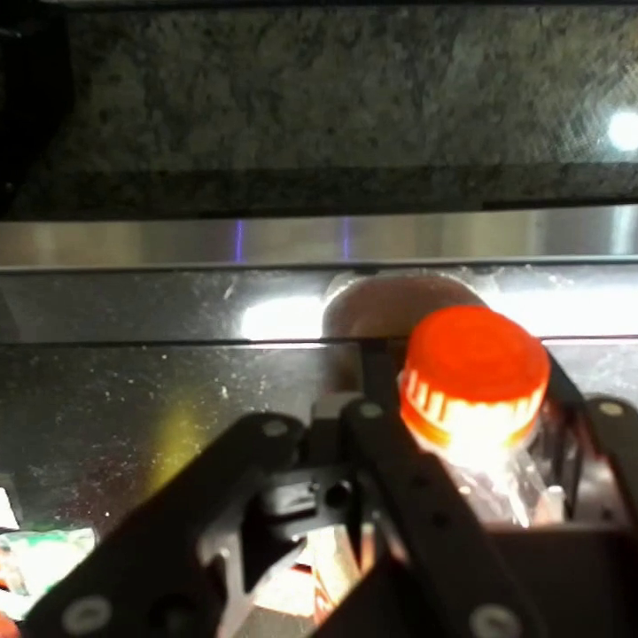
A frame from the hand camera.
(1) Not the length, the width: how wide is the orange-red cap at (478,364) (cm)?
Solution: 3.1 centimetres
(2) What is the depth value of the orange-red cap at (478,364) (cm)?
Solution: 14.5 centimetres
